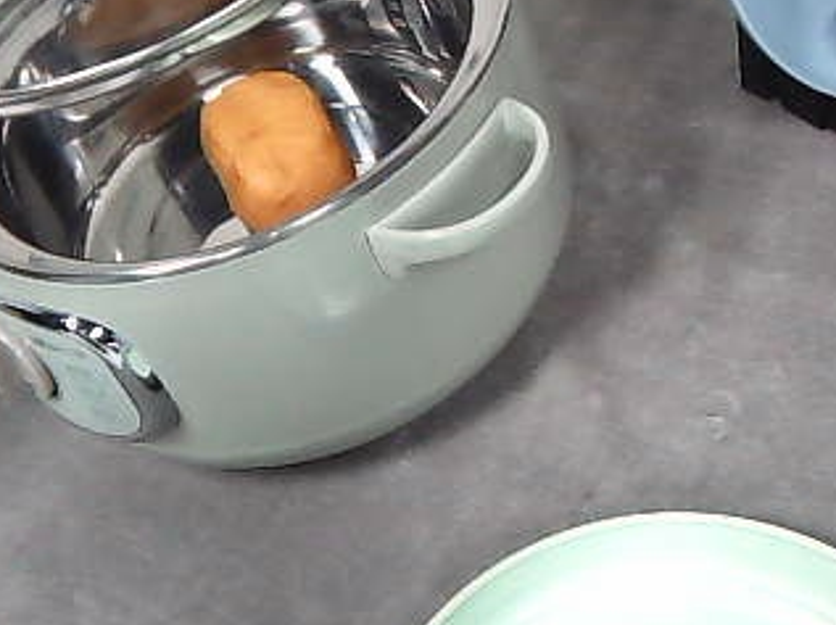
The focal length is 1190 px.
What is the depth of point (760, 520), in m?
0.421
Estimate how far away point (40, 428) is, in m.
0.542
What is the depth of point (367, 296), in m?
0.403
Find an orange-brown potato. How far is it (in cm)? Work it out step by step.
Location: (275, 148)
Opposite edges: (218, 173), (328, 117)
Apparent size = √((328 − 218)² + (173 − 117)²) = 123 px
Real size ≈ 5.0 cm
Depth = focal length × real size ÷ apparent size = 1190 × 5.0 ÷ 123 = 48.4 cm
